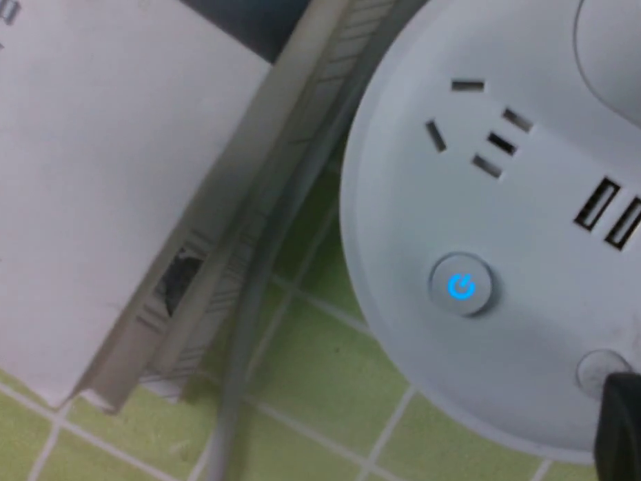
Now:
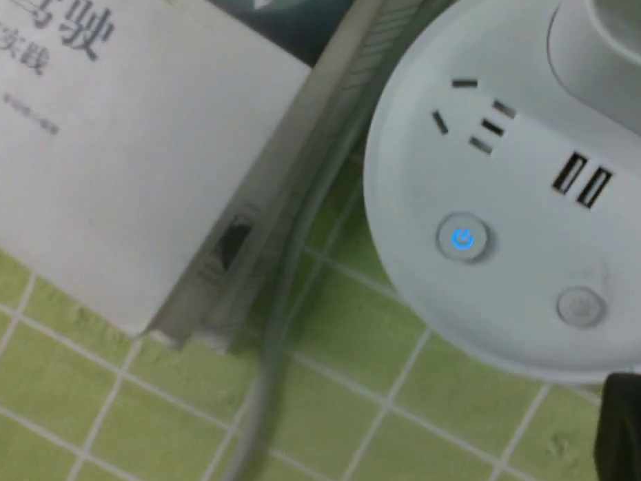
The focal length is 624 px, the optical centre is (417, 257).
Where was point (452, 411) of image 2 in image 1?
[445, 474]
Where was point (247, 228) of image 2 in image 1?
[196, 262]
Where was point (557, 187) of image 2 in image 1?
[580, 221]
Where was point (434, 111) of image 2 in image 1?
[429, 120]
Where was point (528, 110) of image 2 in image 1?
[548, 122]
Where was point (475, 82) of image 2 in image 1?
[482, 84]
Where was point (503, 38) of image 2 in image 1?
[517, 32]
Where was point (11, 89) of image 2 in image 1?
out of view
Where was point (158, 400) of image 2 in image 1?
[99, 452]
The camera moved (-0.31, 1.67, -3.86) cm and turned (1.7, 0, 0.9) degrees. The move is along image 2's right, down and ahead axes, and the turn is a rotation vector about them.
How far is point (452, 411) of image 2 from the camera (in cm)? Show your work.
In image 1: (445, 474)
Lens distortion: small
Without the rotation = (445, 474) rotated by (-1.7, 0, -0.9) degrees = (449, 495)
Disparity in y = 495 - 411 = 84 px
Pixels from centre = 495 - 257 = 238 px
Depth = (focal length * move down - pixels from centre * move ahead) / disparity = (624 * 1.67 - 238 * (-3.86)) / 84 = (1042.08 - (-918.68)) / 84 = 1960.76 / 84 = 23.3 cm
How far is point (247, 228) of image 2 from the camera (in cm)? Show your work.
In image 1: (196, 262)
Lens distortion: small
Without the rotation = (196, 262) rotated by (-1.7, 0, -0.9) degrees = (196, 284)
Disparity in y = 284 - 228 = 56 px
Pixels from centre = 284 - 257 = 27 px
Depth = (focal length * move down - pixels from centre * move ahead) / disparity = (624 * 1.67 - 27 * (-3.86)) / 56 = (1042.08 - (-104.22)) / 56 = 1146.3 / 56 = 20.5 cm
